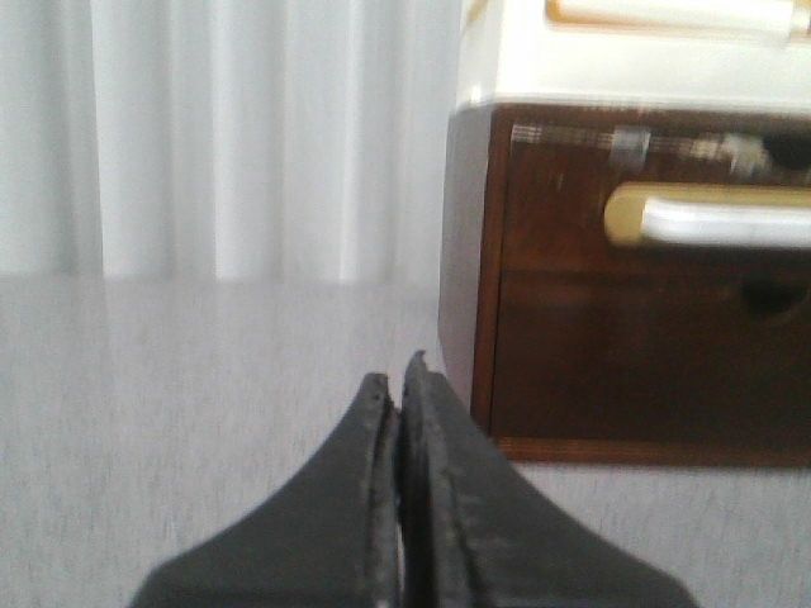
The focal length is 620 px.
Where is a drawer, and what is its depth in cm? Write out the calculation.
Location: (679, 360)
Edge pixels: (650, 443), (657, 275)
Apparent span = sqrt((657 - 650)^2 + (443 - 275)^2) = 168 px
True span: about 10.5 cm
Depth = focal length * true span / apparent span = 620 * 10.5 / 168 = 38.8 cm
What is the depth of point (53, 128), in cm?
75.2
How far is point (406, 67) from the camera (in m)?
0.744
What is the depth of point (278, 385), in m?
0.482
